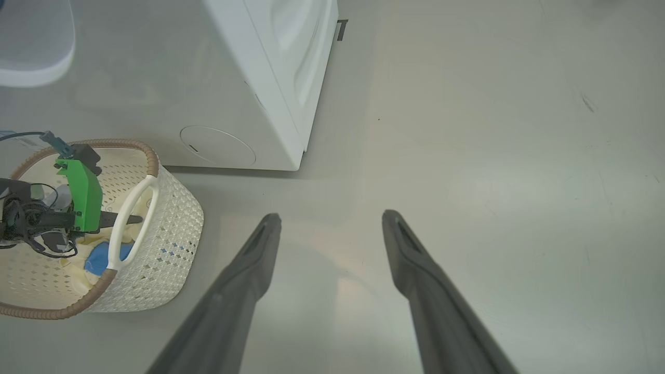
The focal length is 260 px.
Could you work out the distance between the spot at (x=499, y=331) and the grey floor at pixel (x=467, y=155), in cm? 23.7 cm
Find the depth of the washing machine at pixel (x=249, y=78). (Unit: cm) 24.8 cm
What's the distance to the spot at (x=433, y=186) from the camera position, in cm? 37.5 cm
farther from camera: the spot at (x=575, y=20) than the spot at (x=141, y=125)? yep
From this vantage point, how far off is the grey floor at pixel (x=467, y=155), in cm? 38.9 cm
